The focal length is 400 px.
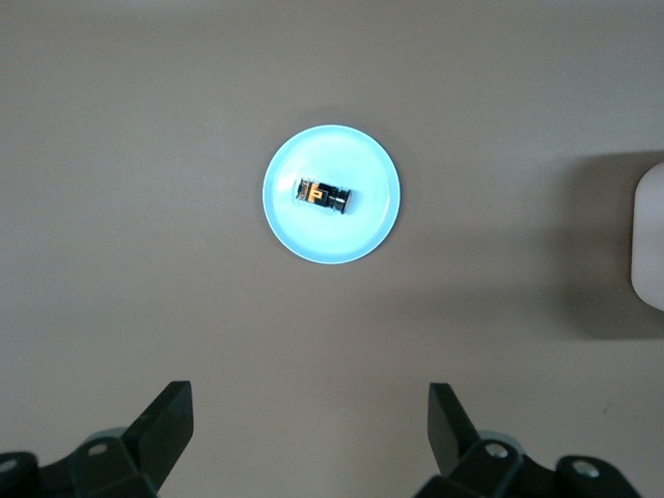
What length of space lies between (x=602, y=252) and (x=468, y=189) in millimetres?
205

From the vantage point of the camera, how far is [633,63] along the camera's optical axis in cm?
52.0

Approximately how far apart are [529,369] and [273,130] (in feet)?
1.640

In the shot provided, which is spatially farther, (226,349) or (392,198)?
(226,349)

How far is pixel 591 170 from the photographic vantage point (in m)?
0.539

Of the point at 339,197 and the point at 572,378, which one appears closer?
the point at 339,197

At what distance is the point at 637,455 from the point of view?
0.583 metres

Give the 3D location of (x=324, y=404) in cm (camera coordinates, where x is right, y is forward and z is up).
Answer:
(-1.7, 60.0, -22.5)

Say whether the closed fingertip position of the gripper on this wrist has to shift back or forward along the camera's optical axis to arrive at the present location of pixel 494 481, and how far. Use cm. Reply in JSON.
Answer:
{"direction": "back", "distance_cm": 7.3}

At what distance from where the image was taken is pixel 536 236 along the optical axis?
1.817ft

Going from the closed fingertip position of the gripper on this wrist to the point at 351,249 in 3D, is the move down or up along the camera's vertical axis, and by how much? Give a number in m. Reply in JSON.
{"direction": "up", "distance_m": 0.068}

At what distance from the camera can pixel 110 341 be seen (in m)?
0.608

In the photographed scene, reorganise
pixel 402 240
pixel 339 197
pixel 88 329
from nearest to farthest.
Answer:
pixel 339 197 → pixel 402 240 → pixel 88 329

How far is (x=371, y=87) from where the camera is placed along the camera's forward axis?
0.544m

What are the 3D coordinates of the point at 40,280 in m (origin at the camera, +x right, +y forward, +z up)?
(-0.445, 0.603, -0.041)

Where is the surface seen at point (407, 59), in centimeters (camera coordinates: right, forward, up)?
(9.7, 53.7, 26.0)

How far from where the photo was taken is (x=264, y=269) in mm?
581

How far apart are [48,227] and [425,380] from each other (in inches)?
23.73

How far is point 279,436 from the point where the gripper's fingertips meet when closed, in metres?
0.502

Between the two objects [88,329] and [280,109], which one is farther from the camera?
[88,329]

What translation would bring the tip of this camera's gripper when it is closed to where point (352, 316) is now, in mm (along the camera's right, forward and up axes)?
(35, 418, -29)

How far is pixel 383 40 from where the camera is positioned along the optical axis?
21.09 inches

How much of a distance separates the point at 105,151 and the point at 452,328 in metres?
0.560

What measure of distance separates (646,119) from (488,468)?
0.615 metres

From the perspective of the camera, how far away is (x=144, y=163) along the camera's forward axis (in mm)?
573

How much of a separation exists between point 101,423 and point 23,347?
0.553ft

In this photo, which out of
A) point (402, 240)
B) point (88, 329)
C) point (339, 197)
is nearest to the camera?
point (339, 197)
